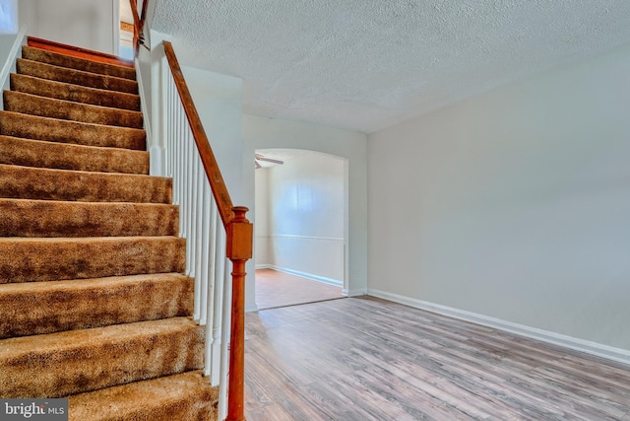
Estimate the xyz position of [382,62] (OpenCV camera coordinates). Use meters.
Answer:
(0.61, -1.33, 3.03)

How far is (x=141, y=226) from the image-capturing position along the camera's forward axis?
218 centimetres

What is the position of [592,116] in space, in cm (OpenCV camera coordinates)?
(237, -80, 288)

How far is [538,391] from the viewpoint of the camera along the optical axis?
86.2 inches

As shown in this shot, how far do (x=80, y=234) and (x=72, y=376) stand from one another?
36.7 inches

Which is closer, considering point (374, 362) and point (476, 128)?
point (374, 362)

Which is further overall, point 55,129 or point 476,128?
point 476,128

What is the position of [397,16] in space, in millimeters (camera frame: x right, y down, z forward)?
(576, -1359, 2359)

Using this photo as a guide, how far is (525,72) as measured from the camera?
320cm

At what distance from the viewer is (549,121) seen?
3156 millimetres

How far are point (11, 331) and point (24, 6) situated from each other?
3.89 m

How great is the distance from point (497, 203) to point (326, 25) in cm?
250

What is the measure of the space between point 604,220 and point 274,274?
5.84 meters

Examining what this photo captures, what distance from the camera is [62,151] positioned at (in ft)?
7.66

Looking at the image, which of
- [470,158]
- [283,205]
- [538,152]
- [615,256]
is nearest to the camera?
[615,256]

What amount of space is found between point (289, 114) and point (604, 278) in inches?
145

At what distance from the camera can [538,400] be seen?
6.82ft

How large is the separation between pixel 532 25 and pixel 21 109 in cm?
386

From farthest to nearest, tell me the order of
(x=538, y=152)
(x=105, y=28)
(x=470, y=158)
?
(x=105, y=28) > (x=470, y=158) > (x=538, y=152)

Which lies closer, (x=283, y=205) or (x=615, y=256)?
(x=615, y=256)

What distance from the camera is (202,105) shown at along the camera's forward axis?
129 inches

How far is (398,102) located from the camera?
3.97 m

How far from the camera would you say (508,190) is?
3.46 metres
